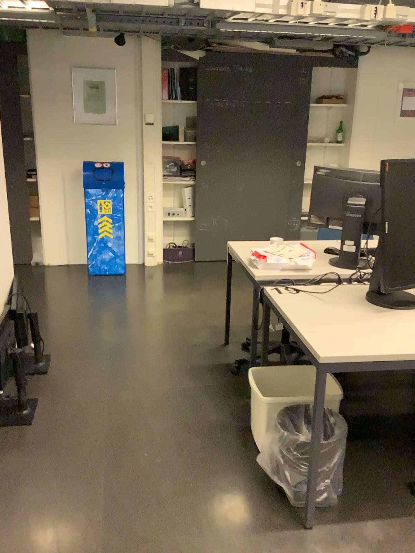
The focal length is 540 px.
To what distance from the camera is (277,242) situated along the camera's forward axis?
336cm

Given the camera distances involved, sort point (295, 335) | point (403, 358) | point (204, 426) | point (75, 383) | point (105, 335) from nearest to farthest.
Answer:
point (403, 358), point (295, 335), point (204, 426), point (75, 383), point (105, 335)

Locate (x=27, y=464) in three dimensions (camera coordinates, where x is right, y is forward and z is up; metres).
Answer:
(-0.81, 2.42, -0.84)

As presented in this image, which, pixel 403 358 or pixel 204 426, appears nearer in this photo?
pixel 403 358

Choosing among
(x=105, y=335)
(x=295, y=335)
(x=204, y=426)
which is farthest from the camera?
(x=105, y=335)

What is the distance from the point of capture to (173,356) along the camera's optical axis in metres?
3.58

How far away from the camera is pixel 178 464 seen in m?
2.46

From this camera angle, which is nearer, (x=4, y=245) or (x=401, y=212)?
(x=401, y=212)

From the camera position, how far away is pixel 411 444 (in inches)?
104

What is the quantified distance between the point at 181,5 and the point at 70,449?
2.59m

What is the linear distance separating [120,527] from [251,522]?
1.67ft

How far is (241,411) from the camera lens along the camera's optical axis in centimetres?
294

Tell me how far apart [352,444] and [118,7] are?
9.22ft

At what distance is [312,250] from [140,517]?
1762 mm

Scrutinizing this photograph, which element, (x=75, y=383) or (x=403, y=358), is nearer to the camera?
(x=403, y=358)

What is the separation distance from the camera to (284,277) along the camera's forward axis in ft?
9.10

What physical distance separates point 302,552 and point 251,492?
1.19ft

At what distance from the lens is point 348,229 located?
10.2ft

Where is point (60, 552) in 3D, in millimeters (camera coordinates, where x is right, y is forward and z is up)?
(-531, 1950, -997)

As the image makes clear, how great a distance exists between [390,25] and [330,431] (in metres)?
2.66

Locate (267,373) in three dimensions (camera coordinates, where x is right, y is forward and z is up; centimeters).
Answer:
(30, 273, -49)

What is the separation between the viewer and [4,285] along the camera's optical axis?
9.65ft

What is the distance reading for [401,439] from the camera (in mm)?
2681
